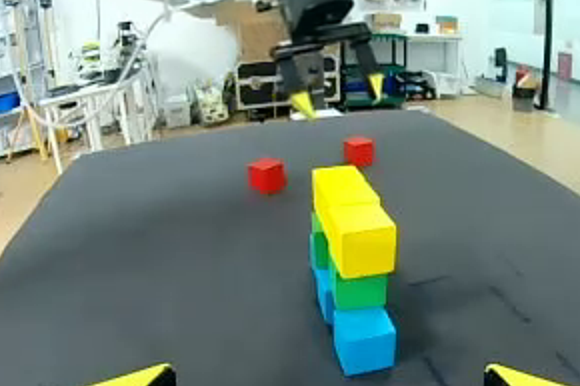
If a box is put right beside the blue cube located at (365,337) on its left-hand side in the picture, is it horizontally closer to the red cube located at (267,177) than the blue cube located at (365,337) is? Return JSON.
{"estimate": "yes"}
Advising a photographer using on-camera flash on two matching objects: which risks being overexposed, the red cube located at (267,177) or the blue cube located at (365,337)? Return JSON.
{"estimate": "the blue cube"}
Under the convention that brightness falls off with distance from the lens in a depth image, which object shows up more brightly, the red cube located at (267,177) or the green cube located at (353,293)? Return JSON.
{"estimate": "the green cube"}
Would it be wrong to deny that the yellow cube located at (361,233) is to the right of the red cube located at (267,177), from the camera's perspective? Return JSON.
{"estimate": "yes"}
